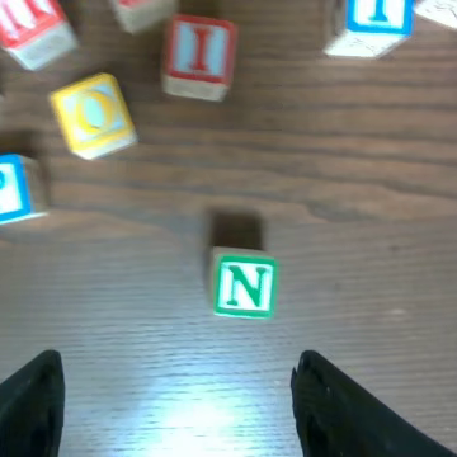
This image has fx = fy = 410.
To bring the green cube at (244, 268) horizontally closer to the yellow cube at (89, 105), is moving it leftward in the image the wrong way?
no
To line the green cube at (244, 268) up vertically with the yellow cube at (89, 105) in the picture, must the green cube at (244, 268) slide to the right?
no
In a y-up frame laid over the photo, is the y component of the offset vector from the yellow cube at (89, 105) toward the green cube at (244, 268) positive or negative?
negative
